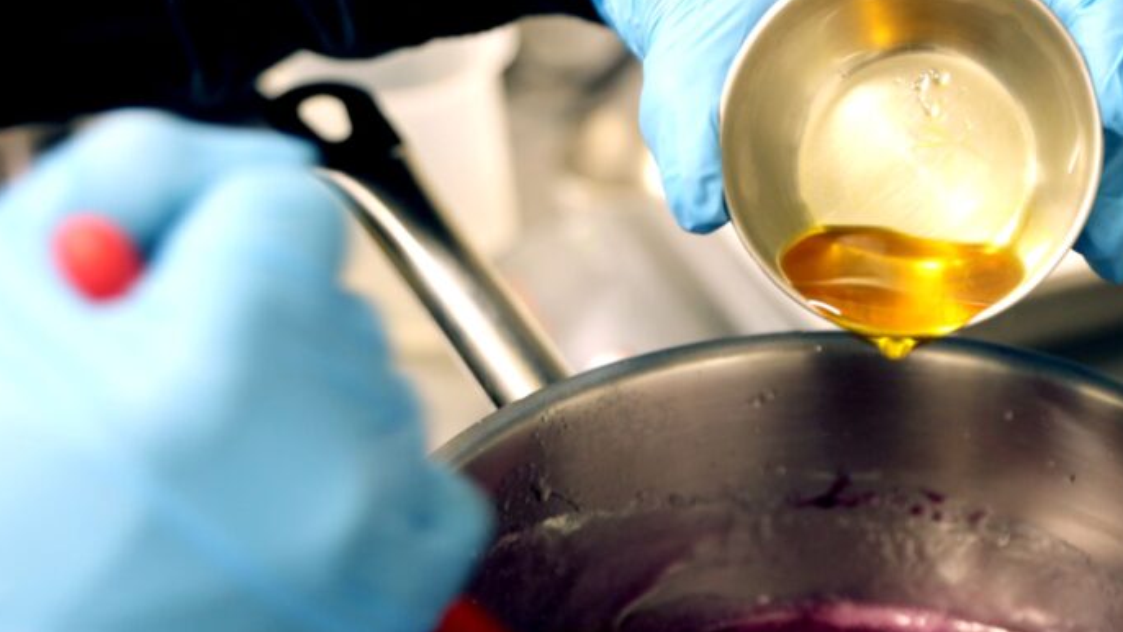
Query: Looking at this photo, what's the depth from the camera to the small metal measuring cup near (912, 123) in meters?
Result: About 0.522 metres.
